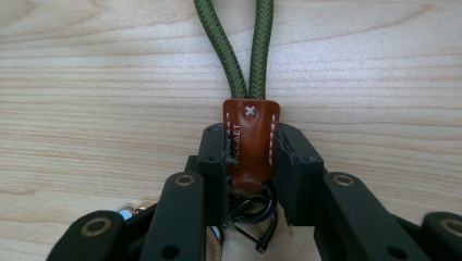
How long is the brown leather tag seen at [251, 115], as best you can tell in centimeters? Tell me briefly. It comes to about 3.2 cm.
